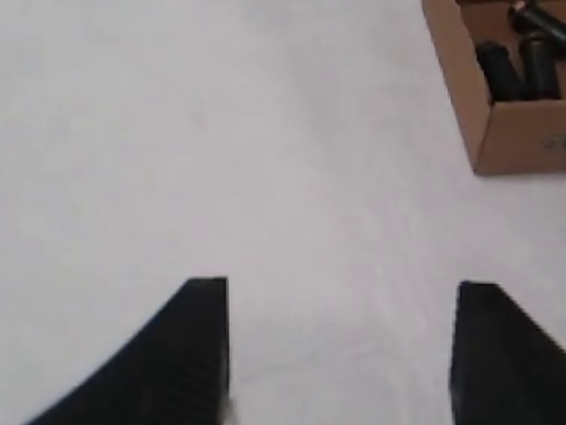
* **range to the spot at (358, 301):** 37.4 cm
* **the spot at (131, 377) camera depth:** 8.9 cm
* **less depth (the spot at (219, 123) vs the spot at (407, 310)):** the spot at (407, 310)
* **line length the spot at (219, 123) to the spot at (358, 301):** 15.5 cm
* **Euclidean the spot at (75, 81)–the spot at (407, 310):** 26.3 cm
